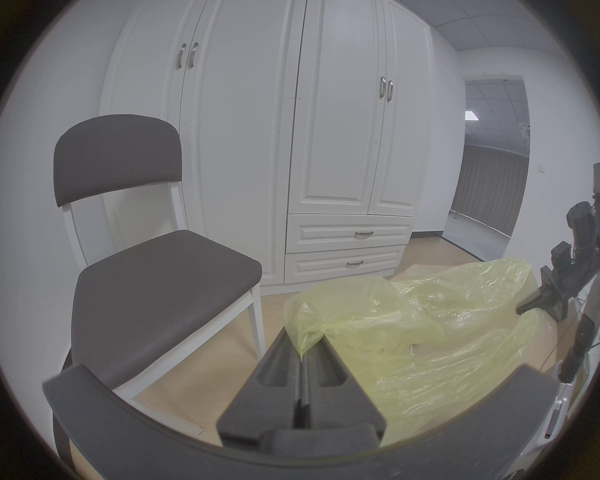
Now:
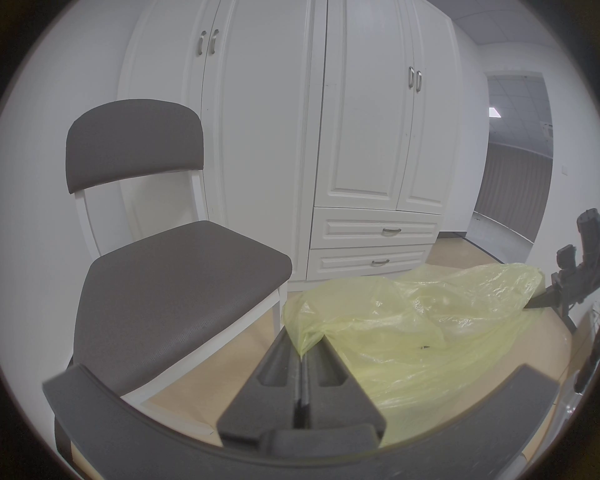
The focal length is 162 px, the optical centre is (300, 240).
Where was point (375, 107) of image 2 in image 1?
[345, 118]
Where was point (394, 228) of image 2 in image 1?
[367, 231]
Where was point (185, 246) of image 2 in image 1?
[167, 255]
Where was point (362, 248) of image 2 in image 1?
[336, 251]
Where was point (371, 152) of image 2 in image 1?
[341, 161]
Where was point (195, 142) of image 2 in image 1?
[174, 155]
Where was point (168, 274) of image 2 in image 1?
[153, 281]
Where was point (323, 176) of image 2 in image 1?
[296, 185]
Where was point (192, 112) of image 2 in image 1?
[172, 127]
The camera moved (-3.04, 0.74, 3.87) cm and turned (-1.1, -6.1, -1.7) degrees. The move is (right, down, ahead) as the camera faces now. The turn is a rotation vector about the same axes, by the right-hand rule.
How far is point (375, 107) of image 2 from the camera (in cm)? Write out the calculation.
In image 1: (345, 118)
Lens distortion: too large to triangulate
Depth by eye ≈ 46.0 cm
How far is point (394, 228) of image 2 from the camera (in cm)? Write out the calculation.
In image 1: (367, 231)
Lens distortion: too large to triangulate
Depth by eye ≈ 71.4 cm
